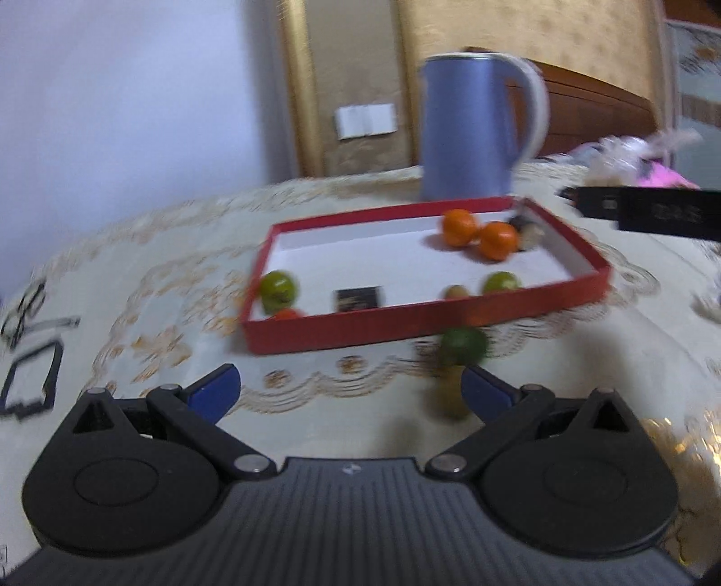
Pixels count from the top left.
depth reading for the point at (248, 135) - 878 millimetres
spatial distance the point at (154, 38) to the point at (248, 135) - 444 millimetres
the point at (403, 405) camera range - 192 millimetres
farther from viewpoint the point at (372, 451) vs the point at (427, 338) - the point at (427, 338)
